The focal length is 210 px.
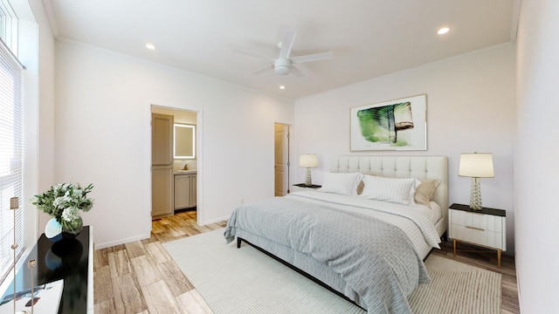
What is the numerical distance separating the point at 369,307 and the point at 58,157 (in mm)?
3732

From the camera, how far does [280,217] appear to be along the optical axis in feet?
7.67

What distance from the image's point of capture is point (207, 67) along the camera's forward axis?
3.47 metres

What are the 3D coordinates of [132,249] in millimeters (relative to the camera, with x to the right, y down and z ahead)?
(-2025, 1268, 2916)

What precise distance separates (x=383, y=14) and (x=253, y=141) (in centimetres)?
313

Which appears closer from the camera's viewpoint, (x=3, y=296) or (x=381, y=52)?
(x=3, y=296)

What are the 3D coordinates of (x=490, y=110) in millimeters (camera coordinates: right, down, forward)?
(2783, -617, 2797)

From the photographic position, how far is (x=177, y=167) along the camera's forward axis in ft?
17.0

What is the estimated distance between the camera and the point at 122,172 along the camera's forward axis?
121 inches

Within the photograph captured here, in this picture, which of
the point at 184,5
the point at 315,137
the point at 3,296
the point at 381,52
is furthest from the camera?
the point at 315,137

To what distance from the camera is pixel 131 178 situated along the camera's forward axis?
3148 millimetres

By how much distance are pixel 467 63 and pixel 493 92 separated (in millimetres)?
518

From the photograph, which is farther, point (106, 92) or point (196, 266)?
point (106, 92)

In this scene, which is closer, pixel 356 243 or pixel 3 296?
pixel 3 296

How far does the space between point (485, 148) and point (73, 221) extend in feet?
15.2

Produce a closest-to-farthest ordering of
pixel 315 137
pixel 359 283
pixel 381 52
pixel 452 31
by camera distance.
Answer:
pixel 359 283
pixel 452 31
pixel 381 52
pixel 315 137

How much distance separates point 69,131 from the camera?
2.71 meters

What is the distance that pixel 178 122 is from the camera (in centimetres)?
507

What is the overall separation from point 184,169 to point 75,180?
2.44 metres

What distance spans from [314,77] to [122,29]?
2792 mm

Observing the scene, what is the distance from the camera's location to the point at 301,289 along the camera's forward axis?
204cm

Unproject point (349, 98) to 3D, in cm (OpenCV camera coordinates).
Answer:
(141, -117, 426)

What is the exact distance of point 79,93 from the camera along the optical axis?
2762 mm
